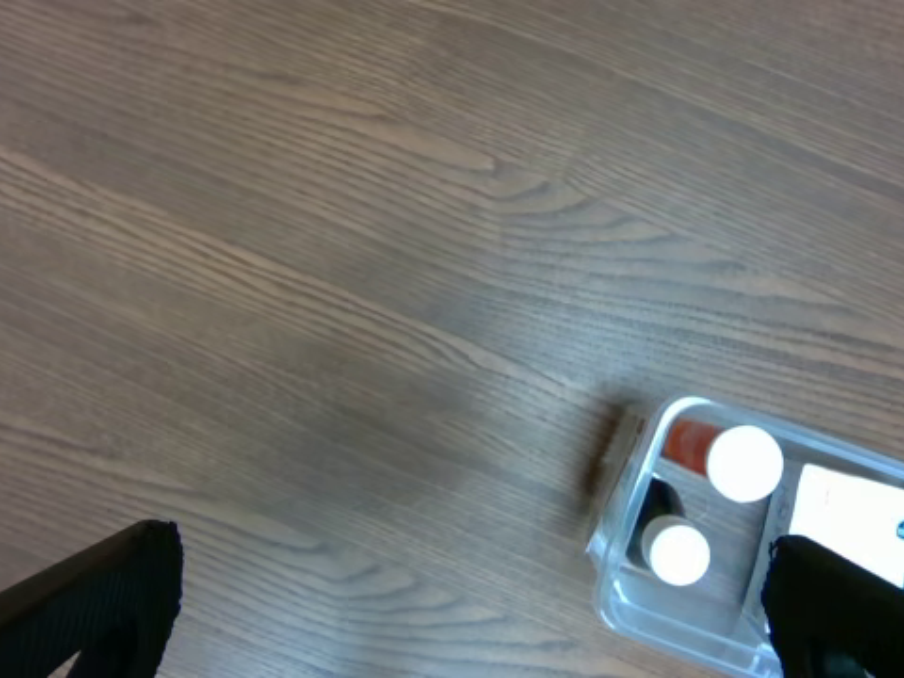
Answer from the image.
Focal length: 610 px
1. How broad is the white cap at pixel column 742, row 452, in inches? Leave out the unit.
1.4
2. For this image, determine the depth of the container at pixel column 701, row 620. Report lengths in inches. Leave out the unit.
16.1
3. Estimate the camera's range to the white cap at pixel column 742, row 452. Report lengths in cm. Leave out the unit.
27.7
